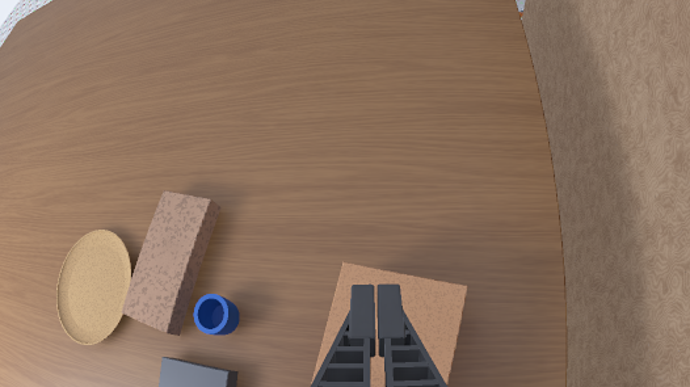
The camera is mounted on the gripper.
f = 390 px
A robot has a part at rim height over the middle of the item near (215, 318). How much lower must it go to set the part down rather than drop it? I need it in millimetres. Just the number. 25
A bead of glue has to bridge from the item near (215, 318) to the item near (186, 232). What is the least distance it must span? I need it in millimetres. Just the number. 27
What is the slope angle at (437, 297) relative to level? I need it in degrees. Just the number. 0
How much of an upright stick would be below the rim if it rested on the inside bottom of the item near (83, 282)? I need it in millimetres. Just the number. 8
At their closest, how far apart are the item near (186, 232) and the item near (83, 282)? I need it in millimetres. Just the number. 8
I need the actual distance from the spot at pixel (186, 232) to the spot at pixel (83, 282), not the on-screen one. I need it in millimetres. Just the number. 188
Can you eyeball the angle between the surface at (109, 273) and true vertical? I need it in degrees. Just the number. 90
